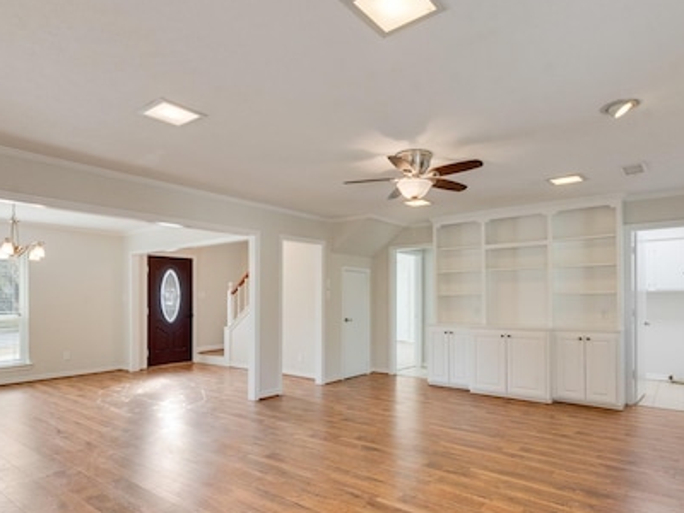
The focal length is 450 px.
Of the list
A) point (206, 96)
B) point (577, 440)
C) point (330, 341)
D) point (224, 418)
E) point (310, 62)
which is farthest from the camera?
point (330, 341)

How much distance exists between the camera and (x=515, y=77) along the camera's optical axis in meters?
2.54

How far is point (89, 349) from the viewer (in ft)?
25.7

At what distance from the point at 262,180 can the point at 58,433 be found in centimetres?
324

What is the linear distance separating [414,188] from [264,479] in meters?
2.53

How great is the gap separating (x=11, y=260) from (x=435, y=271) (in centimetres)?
667

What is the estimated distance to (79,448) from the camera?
3.82 metres

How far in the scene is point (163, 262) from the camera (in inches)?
350

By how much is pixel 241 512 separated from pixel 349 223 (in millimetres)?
4679

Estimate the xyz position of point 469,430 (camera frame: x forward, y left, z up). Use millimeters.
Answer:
(4304, -1283, -1756)

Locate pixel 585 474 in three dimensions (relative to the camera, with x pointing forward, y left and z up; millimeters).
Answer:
(3165, -1829, -1640)

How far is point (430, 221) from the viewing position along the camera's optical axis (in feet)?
23.4

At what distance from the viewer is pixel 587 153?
3826 mm

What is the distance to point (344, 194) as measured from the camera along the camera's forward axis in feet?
17.4

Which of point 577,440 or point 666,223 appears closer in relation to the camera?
point 577,440

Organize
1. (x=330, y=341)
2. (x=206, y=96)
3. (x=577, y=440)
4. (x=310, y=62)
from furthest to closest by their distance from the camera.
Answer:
(x=330, y=341)
(x=577, y=440)
(x=206, y=96)
(x=310, y=62)

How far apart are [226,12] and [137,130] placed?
1679 mm

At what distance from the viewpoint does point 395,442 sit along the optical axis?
13.0 ft

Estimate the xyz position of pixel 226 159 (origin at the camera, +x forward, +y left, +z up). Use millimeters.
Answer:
(4068, 1020, 834)

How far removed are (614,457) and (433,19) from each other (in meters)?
3.59

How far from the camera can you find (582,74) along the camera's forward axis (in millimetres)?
2498

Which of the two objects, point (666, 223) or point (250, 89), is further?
point (666, 223)

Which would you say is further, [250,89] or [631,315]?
[631,315]
